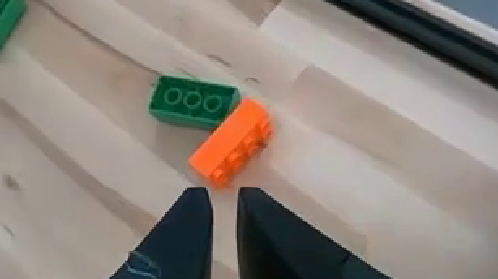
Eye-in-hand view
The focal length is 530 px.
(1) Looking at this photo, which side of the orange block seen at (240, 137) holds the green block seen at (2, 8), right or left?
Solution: left
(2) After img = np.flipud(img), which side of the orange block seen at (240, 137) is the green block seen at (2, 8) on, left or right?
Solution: left
